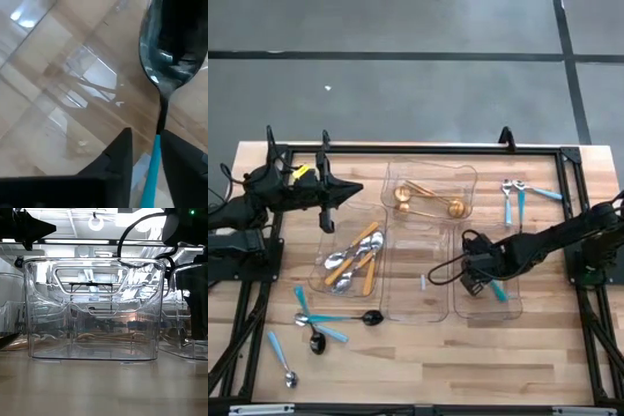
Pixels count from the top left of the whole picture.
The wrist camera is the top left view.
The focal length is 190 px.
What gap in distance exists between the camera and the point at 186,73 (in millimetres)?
103

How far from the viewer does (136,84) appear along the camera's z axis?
0.13 metres

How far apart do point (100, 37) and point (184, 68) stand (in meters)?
0.06

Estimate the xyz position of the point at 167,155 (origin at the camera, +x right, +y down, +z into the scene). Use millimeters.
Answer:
(30, 24, 85)

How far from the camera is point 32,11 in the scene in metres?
0.14

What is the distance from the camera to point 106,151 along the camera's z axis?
0.07 metres

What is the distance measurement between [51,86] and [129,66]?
5.6 centimetres

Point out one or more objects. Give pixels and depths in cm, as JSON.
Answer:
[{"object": "dark spoon", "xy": [174, 40], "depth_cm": 10.1}]

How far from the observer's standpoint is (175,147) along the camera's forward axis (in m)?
0.07

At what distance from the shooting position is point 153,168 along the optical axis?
0.405 feet

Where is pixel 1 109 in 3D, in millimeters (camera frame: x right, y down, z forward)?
(-71, 4, 145)

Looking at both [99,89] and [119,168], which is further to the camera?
[99,89]

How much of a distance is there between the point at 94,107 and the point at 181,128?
6.2 cm

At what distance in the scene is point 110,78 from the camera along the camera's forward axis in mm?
130

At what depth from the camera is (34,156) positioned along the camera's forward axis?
143 millimetres

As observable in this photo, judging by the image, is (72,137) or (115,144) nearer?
(115,144)

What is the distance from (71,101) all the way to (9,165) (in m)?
0.07

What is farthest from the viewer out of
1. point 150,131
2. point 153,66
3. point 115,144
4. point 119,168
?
point 150,131
